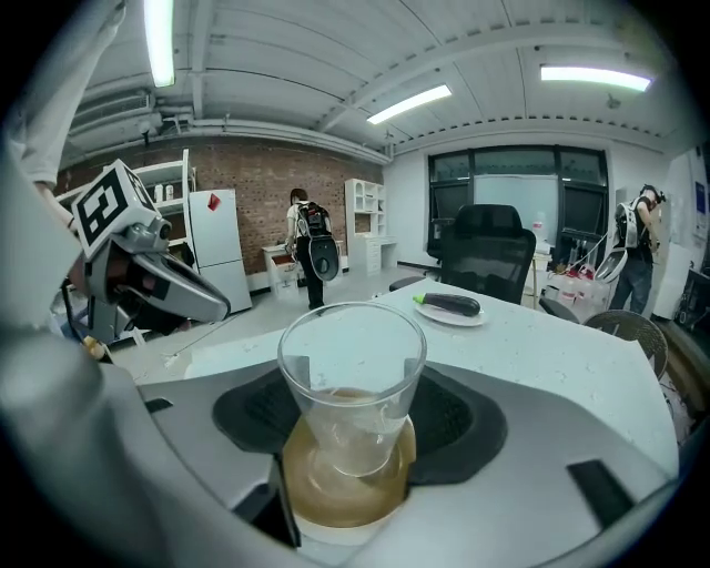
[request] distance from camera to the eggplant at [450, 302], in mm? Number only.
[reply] 370
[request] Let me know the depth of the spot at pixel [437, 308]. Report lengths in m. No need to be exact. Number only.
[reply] 0.39
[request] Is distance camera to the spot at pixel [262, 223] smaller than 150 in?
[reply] Yes.
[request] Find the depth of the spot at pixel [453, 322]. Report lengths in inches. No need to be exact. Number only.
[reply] 13
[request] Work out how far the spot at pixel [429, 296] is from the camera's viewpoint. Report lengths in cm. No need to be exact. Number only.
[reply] 40
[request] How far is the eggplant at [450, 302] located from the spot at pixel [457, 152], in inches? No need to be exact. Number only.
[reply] 155
